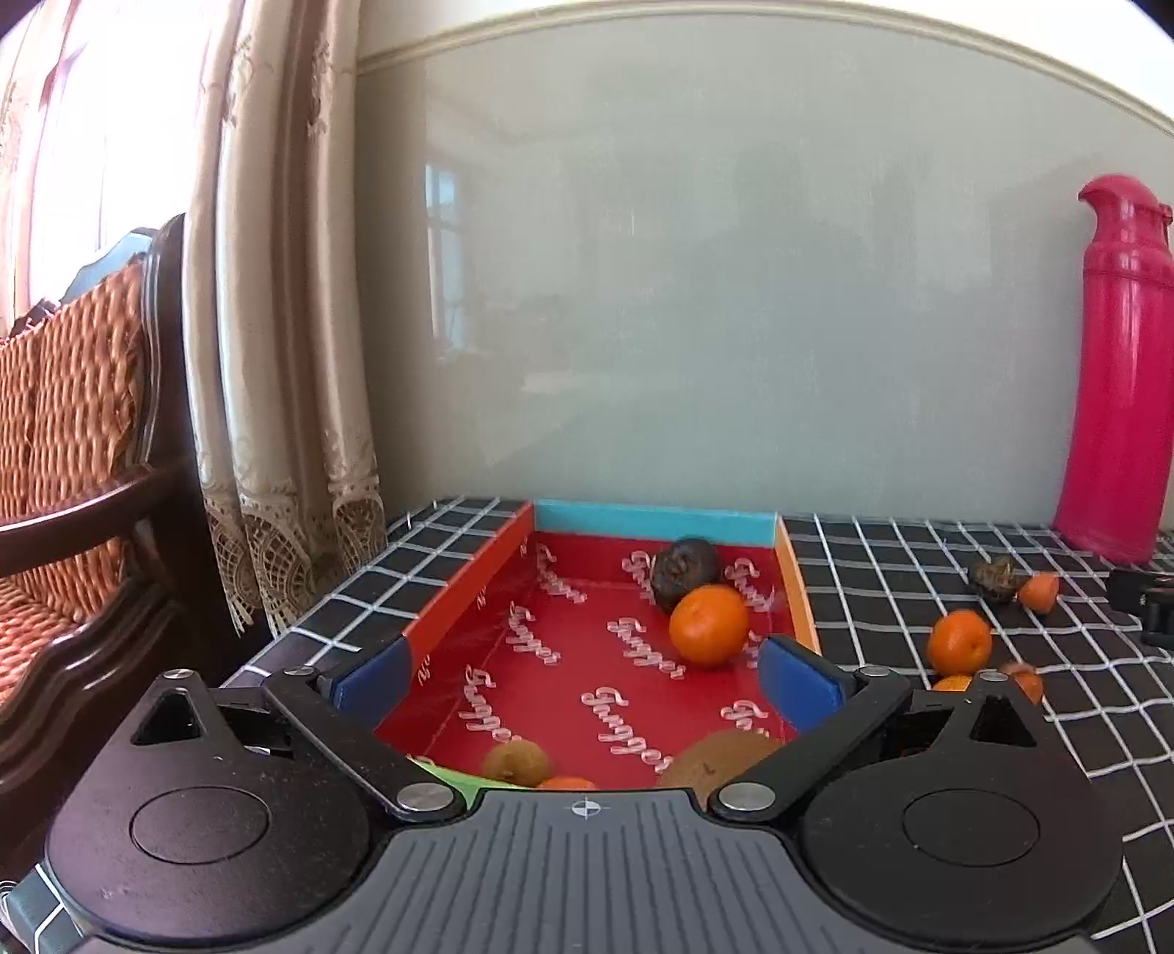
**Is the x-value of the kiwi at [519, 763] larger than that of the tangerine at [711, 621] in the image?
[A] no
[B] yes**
[A] no

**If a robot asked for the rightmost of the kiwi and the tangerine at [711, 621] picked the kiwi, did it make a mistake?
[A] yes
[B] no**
[A] yes

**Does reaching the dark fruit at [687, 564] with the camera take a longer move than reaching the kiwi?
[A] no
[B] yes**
[B] yes

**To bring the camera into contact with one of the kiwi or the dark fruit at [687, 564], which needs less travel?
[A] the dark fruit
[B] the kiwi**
[B] the kiwi

